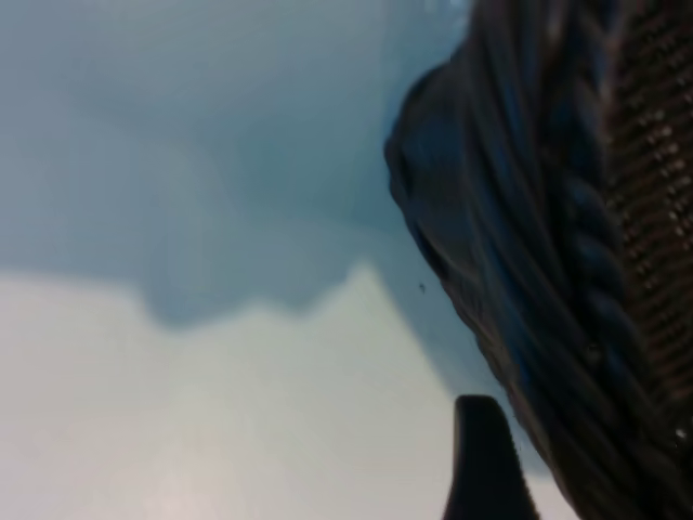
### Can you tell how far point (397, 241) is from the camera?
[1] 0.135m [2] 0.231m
[1]

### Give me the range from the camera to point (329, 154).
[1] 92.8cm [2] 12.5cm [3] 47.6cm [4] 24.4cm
[2]

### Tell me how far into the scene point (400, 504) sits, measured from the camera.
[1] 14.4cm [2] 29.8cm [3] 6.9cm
[1]

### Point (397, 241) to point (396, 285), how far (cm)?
1.1cm

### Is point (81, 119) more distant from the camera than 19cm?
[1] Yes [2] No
[2]

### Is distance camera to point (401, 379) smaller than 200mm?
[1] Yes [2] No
[1]

